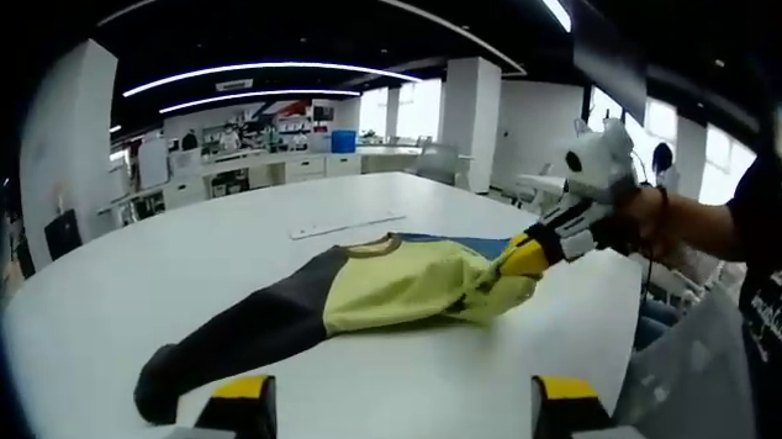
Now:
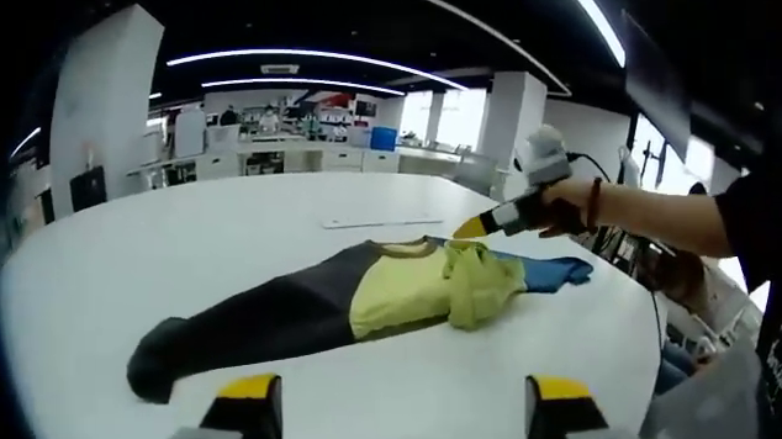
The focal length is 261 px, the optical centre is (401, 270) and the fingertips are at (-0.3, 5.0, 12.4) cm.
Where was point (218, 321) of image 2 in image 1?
[208, 339]
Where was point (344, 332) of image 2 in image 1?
[323, 334]
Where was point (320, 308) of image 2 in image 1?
[299, 316]
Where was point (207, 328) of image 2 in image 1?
[199, 347]
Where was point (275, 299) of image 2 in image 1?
[256, 311]
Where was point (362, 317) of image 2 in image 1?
[337, 319]
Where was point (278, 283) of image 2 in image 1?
[257, 296]
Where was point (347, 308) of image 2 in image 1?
[322, 313]
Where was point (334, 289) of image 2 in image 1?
[309, 296]
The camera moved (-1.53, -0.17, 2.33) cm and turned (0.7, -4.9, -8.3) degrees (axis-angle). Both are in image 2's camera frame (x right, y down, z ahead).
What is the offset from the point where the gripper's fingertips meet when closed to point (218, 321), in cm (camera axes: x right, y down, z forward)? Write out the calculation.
Same point in image 1: (208, 339)
Lens distortion: too large to triangulate
Estimated depth ≈ 19.4 cm
Right of the camera ≈ -16.8 cm
Down from the camera ≈ 4.7 cm
Offset = (right, down, depth) − fingertips = (-16.8, 4.7, 19.4) − (-0.3, 5.0, 12.4) = (-16.5, -0.3, 7.0) cm
Would closing now pinch that exact spot? no
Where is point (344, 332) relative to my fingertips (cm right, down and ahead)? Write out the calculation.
Same point in image 1: (323, 334)
Lens distortion: small
With the camera's turn undone = (323, 334) rotated by (-0.7, 4.9, 8.3) degrees = (338, 326)
Shift in x = 338 − 344 = -6 px, too small to triangulate
Estimated depth ≈ 25.3 cm
Right of the camera ≈ -5.7 cm
Down from the camera ≈ 6.3 cm
Offset = (right, down, depth) − fingertips = (-5.7, 6.3, 25.3) − (-0.3, 5.0, 12.4) = (-5.4, 1.3, 12.9) cm
Would closing now pinch that exact spot? no
